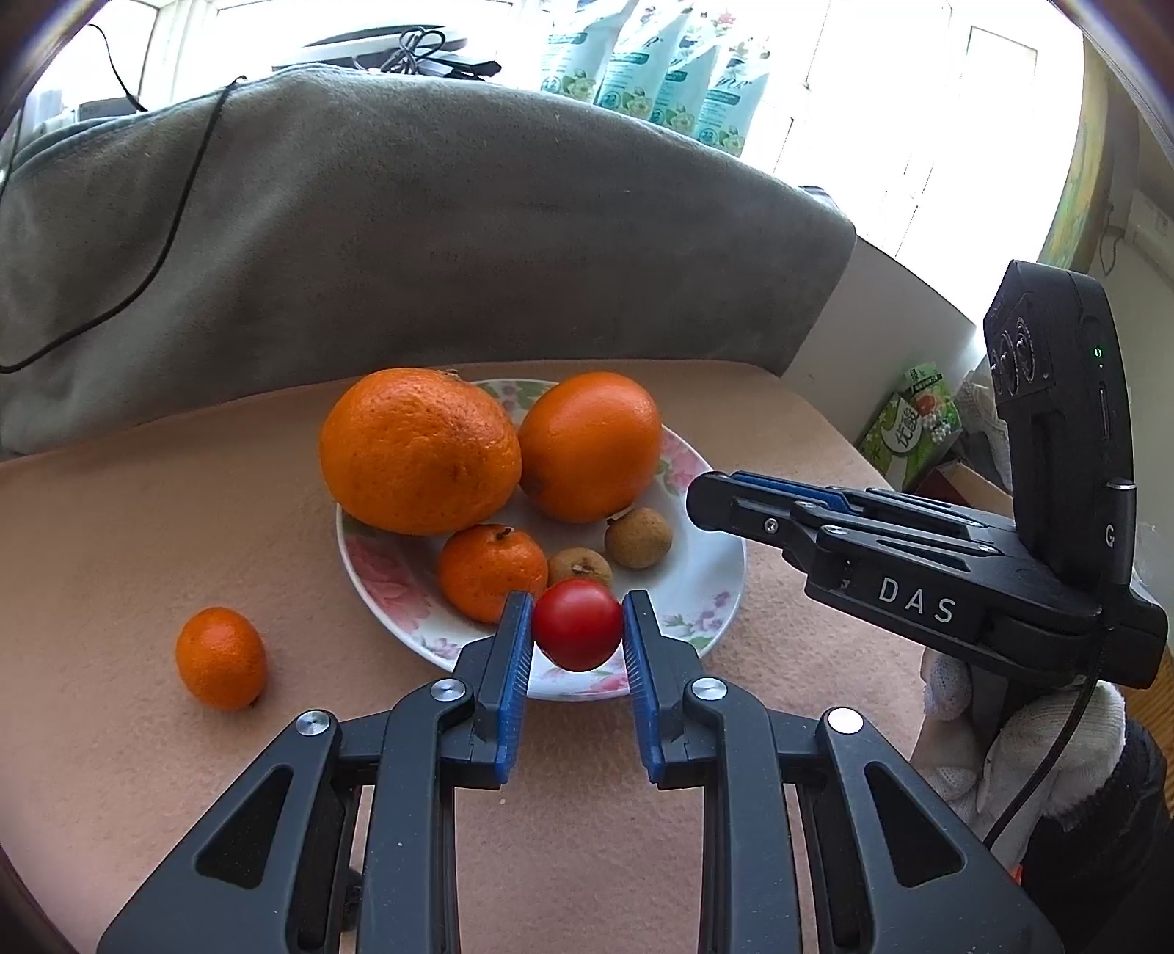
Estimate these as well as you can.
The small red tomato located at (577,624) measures 2.4 centimeters across.
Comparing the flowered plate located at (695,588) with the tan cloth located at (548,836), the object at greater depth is the flowered plate.
